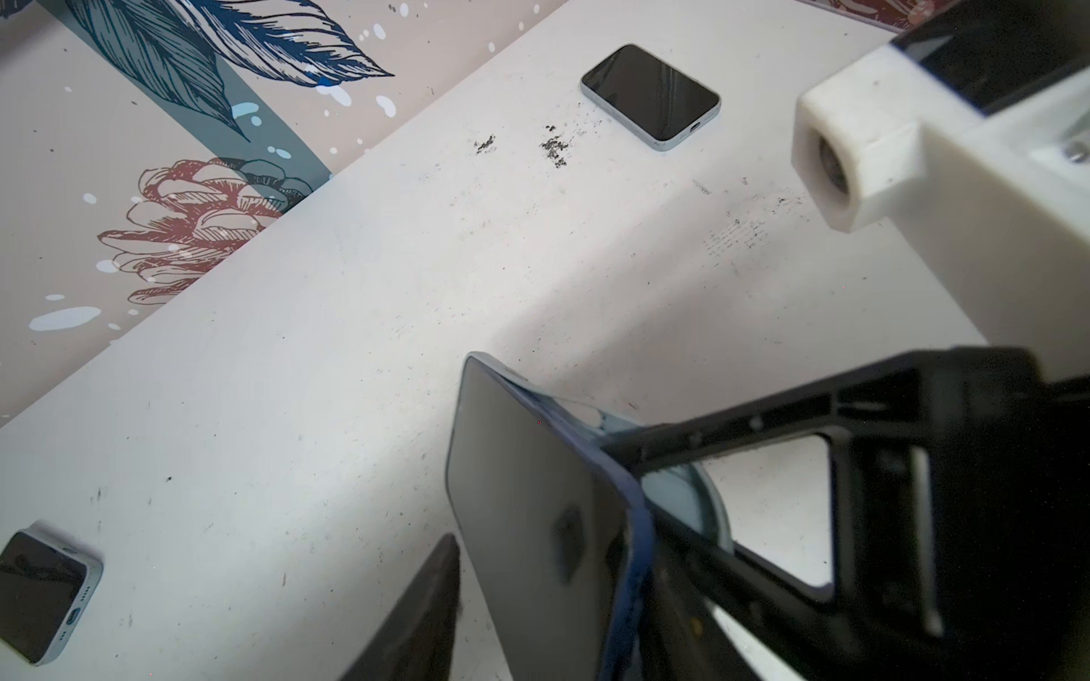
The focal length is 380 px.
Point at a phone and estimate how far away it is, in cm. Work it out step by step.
Position in the image: (649, 95)
Endpoints: (625, 126), (672, 67)
Size in pixels = √((672 − 625)² + (126 − 67)²) = 75 px
Real size ≈ 8.0 cm
Depth = focal length × real size ÷ size in pixels = 380 × 8.0 ÷ 75 = 40.5 cm
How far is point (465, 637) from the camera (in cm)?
24.3
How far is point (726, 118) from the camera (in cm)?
35.9
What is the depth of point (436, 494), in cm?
28.8
